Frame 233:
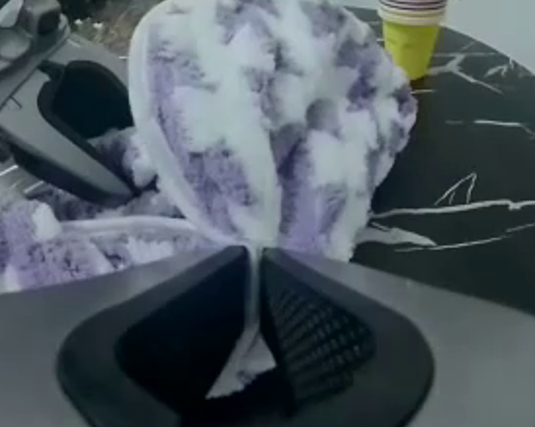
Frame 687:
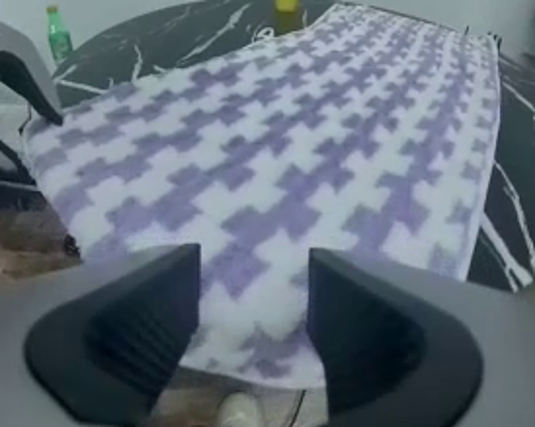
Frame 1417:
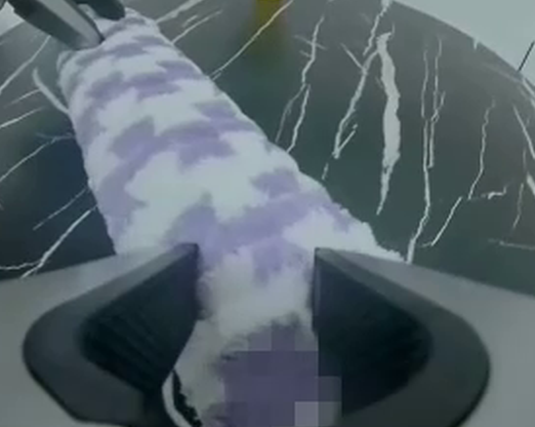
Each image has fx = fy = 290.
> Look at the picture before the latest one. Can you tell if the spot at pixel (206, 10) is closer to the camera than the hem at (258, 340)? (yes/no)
no
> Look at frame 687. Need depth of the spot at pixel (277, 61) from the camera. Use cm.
around 33.5cm
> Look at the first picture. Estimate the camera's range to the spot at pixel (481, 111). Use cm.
around 24.9cm
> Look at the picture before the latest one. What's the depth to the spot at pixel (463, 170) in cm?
around 22.4cm
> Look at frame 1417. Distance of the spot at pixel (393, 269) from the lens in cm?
around 9.6cm
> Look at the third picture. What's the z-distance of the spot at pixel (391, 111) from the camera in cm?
around 25.9cm
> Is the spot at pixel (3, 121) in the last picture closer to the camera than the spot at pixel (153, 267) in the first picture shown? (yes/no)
no
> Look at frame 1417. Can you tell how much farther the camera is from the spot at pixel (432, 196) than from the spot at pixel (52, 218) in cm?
around 3.5cm
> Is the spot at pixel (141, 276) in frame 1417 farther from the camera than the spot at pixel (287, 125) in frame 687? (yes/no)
no
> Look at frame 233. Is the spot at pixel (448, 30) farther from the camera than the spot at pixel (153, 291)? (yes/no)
yes
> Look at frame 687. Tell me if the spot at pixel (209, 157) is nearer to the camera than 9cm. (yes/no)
no
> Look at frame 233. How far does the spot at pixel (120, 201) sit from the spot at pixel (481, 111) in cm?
around 32.8cm
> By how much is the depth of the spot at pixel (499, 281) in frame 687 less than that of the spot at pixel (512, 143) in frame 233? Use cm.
4.8cm
